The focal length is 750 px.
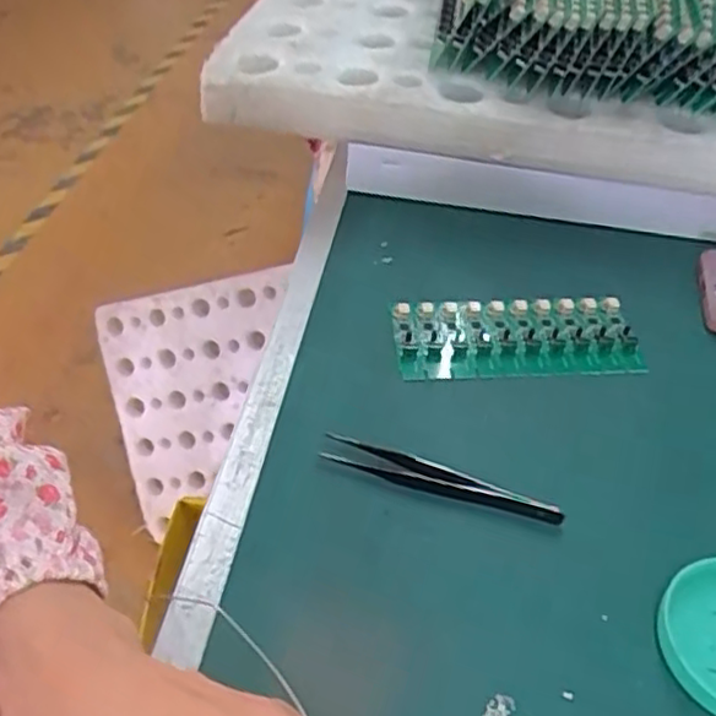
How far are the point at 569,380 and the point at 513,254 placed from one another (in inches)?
4.80

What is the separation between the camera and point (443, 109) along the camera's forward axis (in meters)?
0.465

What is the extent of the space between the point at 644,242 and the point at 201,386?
2.304 ft

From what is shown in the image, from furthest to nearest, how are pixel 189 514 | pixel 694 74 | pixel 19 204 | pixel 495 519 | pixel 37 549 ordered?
1. pixel 19 204
2. pixel 189 514
3. pixel 694 74
4. pixel 495 519
5. pixel 37 549

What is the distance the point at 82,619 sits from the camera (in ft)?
0.820

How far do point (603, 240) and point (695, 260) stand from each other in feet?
0.197

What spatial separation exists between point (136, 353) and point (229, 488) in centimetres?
77.5

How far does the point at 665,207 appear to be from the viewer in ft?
1.565

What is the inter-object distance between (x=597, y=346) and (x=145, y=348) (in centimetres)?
78.8

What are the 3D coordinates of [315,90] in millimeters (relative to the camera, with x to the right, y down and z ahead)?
(-27, -171, 478)

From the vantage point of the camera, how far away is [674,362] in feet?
1.394

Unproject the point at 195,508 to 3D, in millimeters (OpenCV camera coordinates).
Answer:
(-222, 205, 1020)

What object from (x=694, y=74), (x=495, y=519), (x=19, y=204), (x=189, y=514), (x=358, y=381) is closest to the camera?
(x=495, y=519)

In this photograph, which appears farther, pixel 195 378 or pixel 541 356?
pixel 195 378

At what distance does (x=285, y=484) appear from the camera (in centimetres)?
34.8

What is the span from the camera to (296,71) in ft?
1.625

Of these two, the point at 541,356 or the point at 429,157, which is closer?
the point at 541,356

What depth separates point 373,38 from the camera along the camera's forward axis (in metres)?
0.535

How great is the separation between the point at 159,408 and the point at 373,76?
70.9cm

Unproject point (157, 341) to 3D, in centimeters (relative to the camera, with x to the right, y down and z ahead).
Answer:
(-28.5, -2.4, 106.3)

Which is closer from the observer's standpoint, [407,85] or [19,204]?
[407,85]

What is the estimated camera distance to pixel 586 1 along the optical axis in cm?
46.0

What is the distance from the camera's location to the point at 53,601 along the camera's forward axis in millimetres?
253
